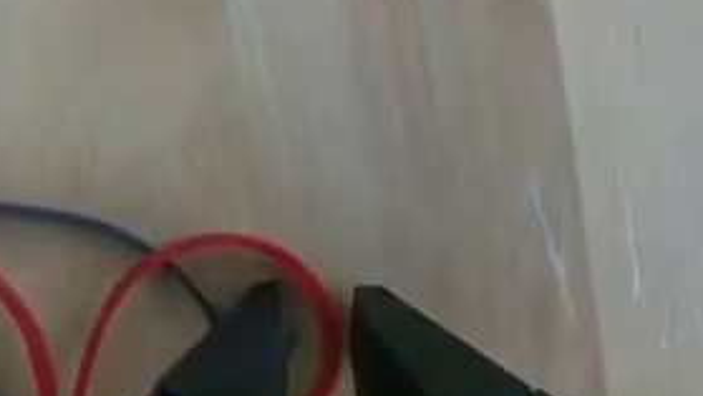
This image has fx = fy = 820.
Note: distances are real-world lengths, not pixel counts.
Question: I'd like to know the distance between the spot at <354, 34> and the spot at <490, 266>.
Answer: The real-world distance between the spot at <354, 34> and the spot at <490, 266> is approximately 1.2 in.

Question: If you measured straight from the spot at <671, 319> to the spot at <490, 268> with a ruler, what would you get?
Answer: A string stretched from the spot at <671, 319> to the spot at <490, 268> would measure 0.9 in.

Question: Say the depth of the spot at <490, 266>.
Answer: The z-distance from the camera to the spot at <490, 266> is 3.7 in.

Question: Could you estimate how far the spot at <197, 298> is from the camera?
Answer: Seen from the camera, the spot at <197, 298> lies at a depth of 3.5 in.

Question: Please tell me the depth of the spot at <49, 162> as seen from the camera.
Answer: The spot at <49, 162> lies at roughly 3.3 in from the camera.

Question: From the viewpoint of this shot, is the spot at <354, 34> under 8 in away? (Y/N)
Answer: Y

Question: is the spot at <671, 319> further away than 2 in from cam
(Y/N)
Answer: Y

